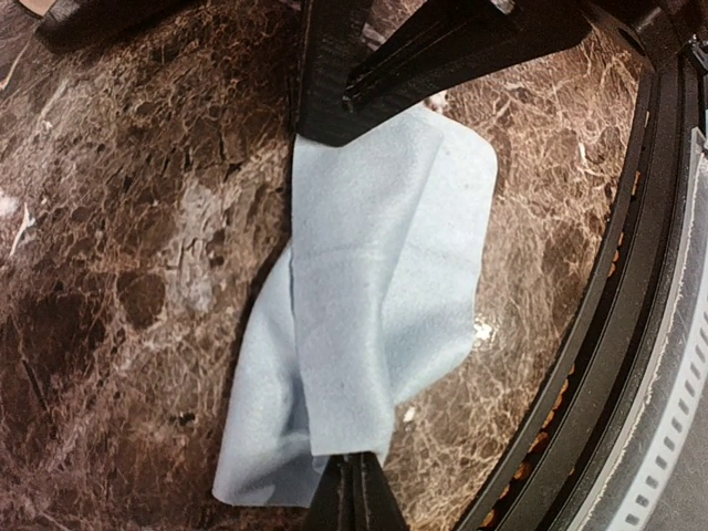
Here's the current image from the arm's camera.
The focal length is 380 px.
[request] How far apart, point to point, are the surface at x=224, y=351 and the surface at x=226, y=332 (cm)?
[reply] Roughly 0.5 centimeters.
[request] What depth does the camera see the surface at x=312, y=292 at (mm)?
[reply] Roughly 95 millimeters.
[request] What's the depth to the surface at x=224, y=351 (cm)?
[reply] Roughly 10.3 centimeters.
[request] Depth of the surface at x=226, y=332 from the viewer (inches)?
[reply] Roughly 4.1 inches.
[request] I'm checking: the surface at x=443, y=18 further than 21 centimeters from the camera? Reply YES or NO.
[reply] NO.
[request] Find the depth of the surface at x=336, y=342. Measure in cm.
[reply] Roughly 8.9 centimeters.
